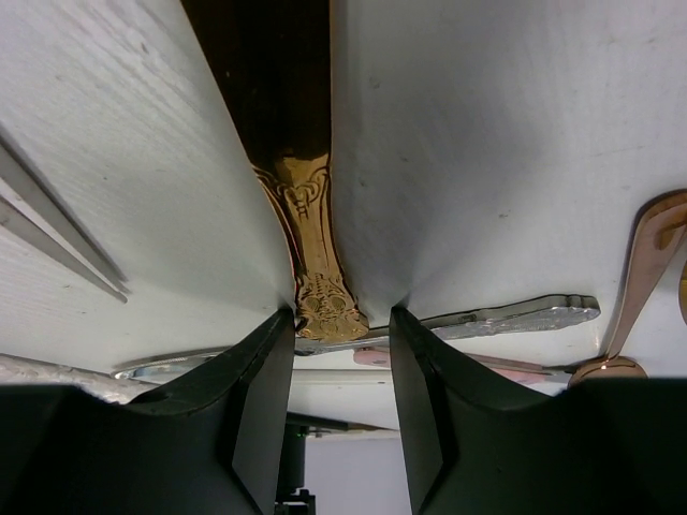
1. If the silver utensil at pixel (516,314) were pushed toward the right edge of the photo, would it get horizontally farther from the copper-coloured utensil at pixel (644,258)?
no
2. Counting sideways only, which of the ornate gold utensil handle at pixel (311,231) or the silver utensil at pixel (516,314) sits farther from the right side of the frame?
the ornate gold utensil handle
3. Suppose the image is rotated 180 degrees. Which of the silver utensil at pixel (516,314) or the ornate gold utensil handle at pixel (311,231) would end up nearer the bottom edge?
the ornate gold utensil handle
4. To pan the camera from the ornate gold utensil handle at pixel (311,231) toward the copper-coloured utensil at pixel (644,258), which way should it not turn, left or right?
left
